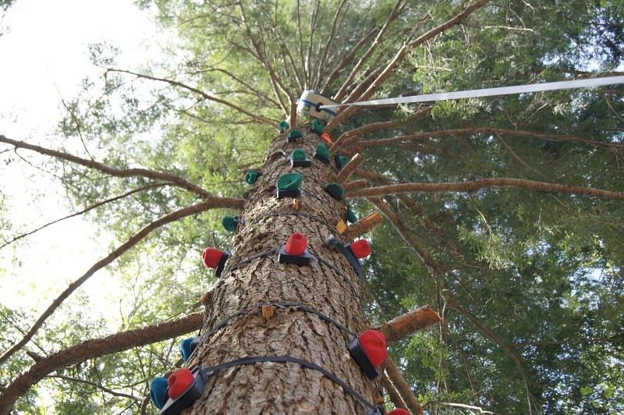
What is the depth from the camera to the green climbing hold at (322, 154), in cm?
340.0
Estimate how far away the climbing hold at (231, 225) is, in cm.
296.5
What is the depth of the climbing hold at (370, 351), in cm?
151.4
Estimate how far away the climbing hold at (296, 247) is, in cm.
192.9
